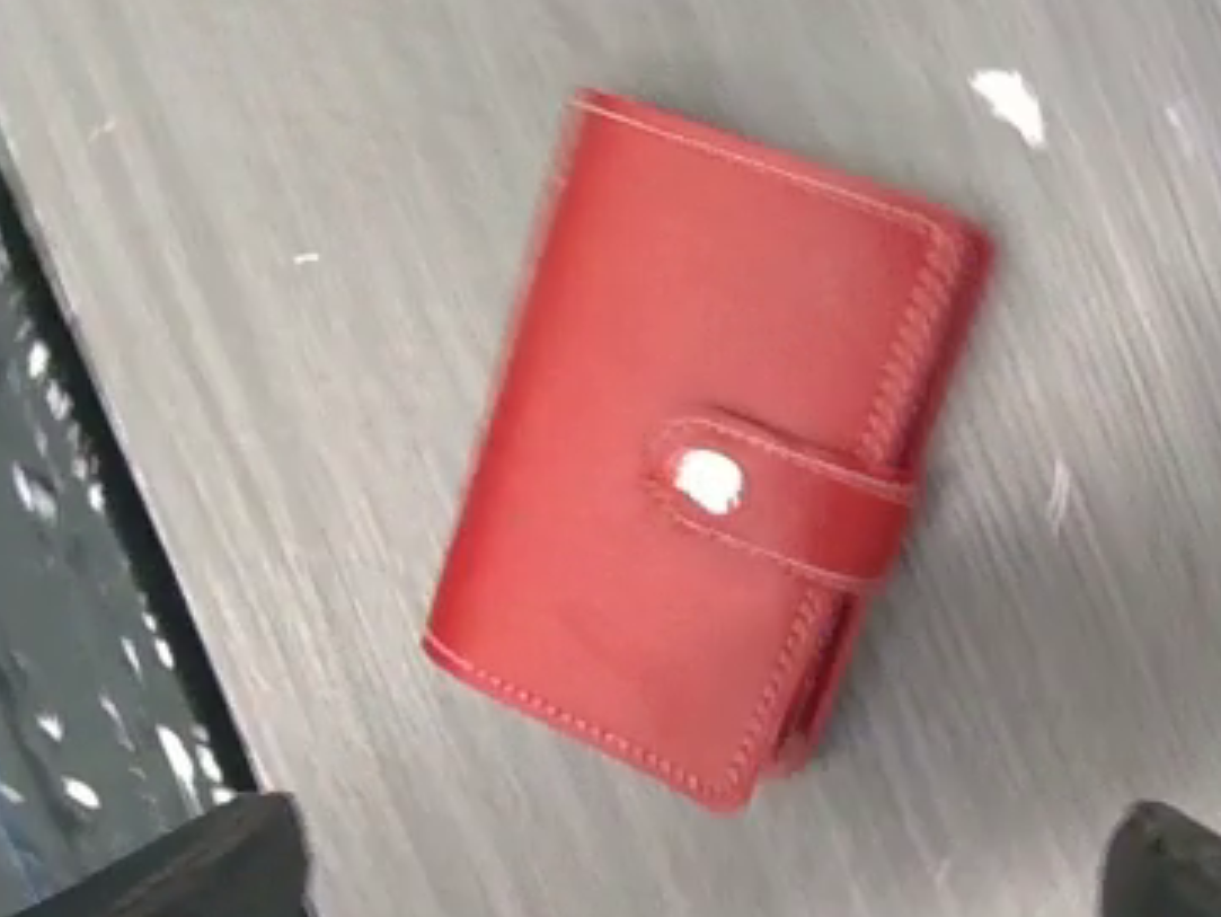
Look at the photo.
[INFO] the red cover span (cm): 10.3
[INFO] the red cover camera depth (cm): 23.3
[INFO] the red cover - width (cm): 7.3
